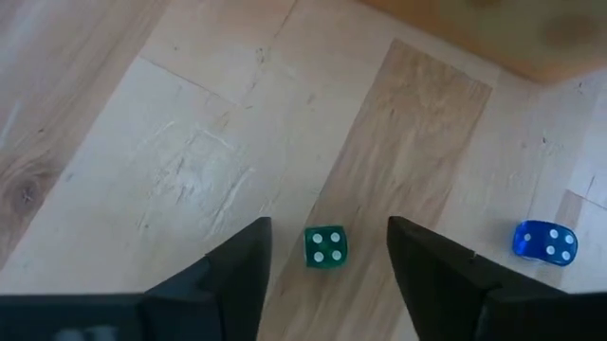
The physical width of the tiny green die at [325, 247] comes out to 13 mm.
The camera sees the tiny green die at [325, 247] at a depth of 101 mm.
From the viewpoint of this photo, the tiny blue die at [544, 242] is 107 mm away.
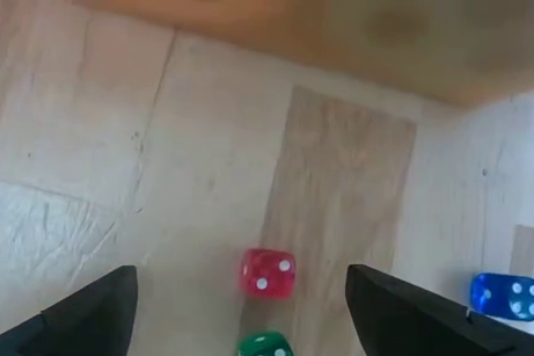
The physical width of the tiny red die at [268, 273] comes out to 16 mm.
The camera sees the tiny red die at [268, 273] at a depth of 106 mm.
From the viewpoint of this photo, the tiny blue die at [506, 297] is 116 mm away.
